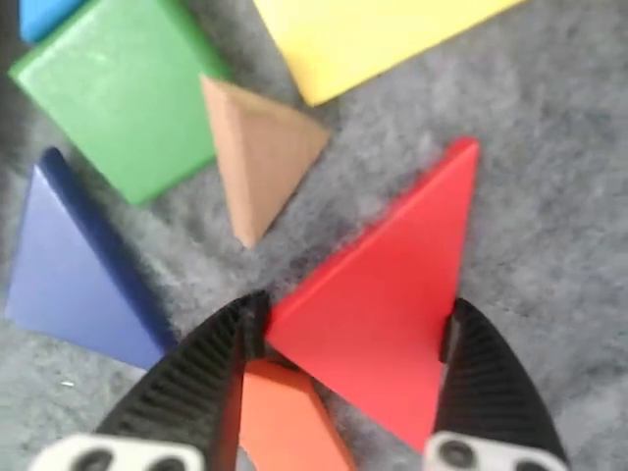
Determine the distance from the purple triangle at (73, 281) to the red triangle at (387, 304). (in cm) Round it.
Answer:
8 centimeters.
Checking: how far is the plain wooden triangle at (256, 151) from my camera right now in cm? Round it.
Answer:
9 centimeters.
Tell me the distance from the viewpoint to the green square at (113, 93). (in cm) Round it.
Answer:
9 centimeters.
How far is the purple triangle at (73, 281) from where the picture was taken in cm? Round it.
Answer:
11 centimeters.
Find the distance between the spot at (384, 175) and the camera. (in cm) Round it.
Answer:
11 centimeters.
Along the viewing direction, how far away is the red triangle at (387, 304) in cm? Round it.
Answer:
12 centimeters.
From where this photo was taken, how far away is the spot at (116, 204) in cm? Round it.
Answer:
11 centimeters.
